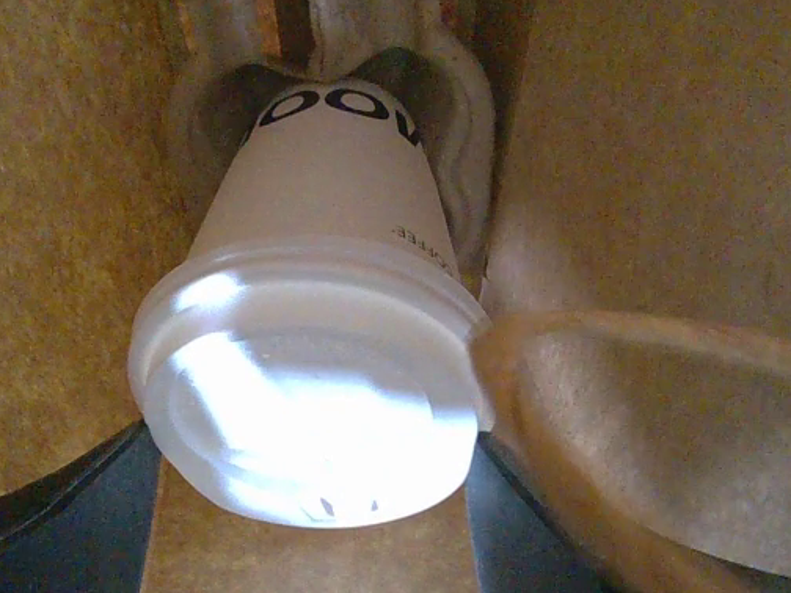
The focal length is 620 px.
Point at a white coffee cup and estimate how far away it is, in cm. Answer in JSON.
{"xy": [302, 375], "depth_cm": 12.9}
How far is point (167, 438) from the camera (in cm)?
14.4
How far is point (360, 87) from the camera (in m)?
0.19
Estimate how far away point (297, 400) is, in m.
0.13
